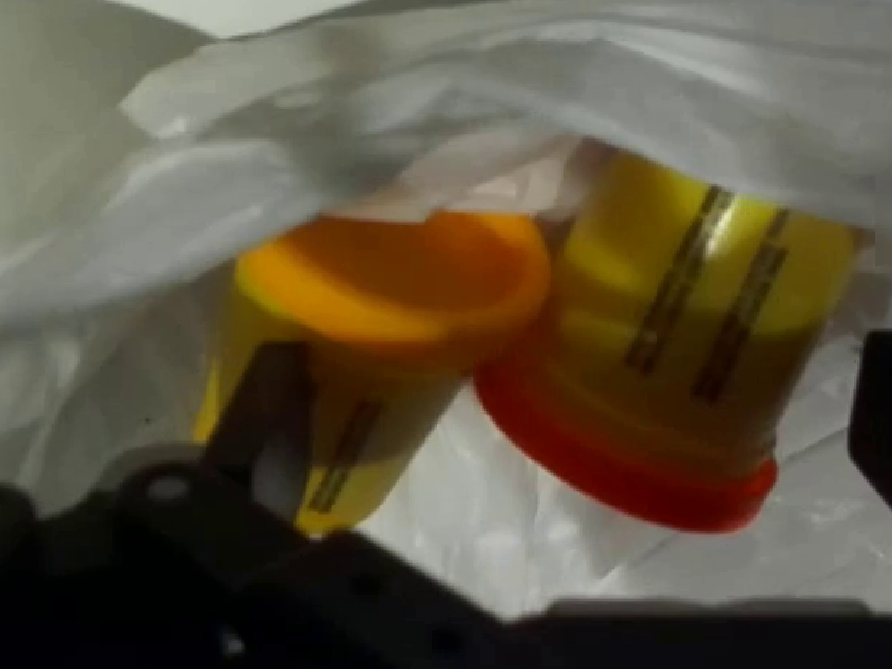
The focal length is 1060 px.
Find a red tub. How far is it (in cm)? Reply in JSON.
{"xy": [683, 317], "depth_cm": 14.9}
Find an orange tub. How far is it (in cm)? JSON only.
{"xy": [406, 301], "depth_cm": 15.1}
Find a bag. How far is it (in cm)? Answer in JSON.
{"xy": [640, 55], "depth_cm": 12.7}
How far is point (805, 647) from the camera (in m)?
0.091
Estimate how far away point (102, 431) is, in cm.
21.3
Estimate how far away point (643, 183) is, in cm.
15.2
